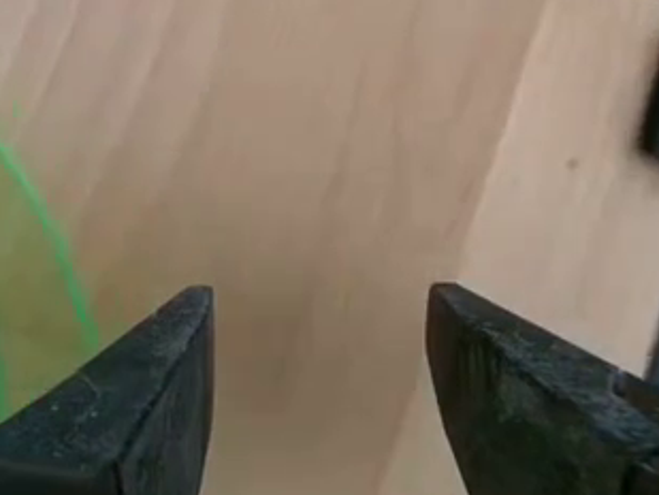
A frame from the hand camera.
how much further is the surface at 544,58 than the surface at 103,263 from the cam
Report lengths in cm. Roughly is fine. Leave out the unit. 2
